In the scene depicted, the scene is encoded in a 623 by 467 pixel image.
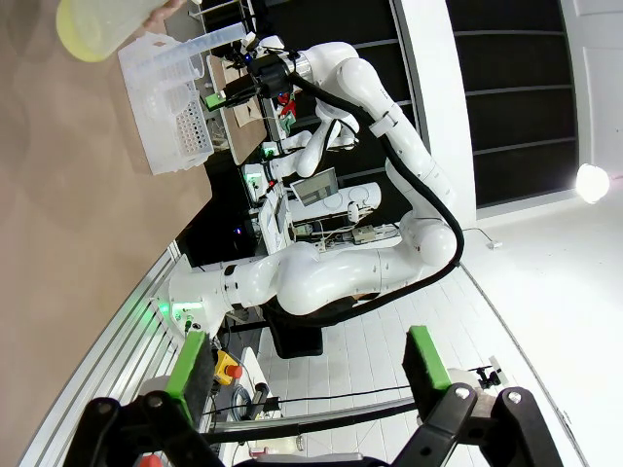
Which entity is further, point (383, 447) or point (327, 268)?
point (383, 447)

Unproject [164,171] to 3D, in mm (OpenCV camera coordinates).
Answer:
(-284, -132, 640)

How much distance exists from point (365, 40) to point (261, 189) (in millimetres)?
3317

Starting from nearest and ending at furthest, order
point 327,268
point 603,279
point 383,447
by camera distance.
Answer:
point 327,268 → point 383,447 → point 603,279

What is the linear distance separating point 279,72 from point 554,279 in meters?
3.558

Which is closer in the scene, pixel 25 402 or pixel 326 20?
pixel 25 402

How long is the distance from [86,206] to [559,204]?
216.59 inches

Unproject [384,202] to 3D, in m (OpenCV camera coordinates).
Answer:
(1.084, -0.533, 5.031)

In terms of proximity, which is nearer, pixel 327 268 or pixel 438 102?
pixel 327 268

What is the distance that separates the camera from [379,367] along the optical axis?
110.55 inches

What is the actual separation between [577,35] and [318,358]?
553.8cm

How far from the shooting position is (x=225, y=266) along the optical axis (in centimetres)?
87.7

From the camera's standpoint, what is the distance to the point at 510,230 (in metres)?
4.100

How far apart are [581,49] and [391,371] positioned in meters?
5.067

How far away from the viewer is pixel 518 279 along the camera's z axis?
10.559ft

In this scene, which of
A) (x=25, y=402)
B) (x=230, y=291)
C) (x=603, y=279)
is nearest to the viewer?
(x=25, y=402)

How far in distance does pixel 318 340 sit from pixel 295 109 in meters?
3.190

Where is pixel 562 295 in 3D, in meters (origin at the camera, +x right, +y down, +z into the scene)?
(2.451, 0.543, 2.788)

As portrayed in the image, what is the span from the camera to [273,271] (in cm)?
85.6

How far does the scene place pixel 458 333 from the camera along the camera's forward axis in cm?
287.6

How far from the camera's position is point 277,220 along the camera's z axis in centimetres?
237.5

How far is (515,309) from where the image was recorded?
2.879 meters

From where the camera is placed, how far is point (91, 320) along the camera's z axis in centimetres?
38.8
